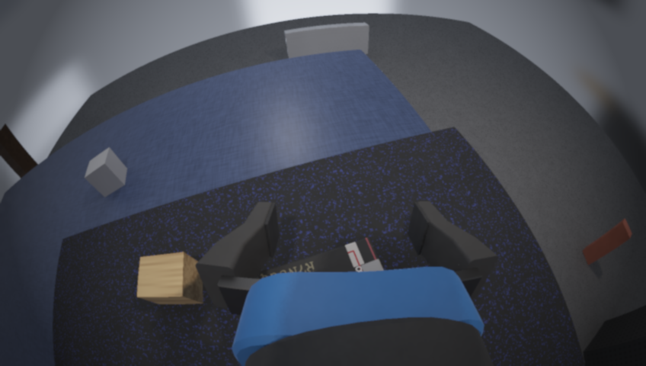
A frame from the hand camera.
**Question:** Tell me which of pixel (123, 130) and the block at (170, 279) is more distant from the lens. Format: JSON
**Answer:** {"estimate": "pixel (123, 130)"}

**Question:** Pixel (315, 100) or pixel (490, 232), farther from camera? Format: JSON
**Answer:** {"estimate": "pixel (315, 100)"}

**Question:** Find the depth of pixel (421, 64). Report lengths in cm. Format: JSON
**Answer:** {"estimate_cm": 213.9}

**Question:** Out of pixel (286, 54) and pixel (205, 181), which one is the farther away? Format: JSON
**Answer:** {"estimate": "pixel (286, 54)"}

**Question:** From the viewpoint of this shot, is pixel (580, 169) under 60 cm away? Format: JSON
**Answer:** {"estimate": false}

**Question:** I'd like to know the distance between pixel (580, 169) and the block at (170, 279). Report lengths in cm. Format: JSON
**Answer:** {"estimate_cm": 273.5}

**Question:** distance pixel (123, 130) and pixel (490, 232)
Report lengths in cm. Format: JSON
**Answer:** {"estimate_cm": 53.0}

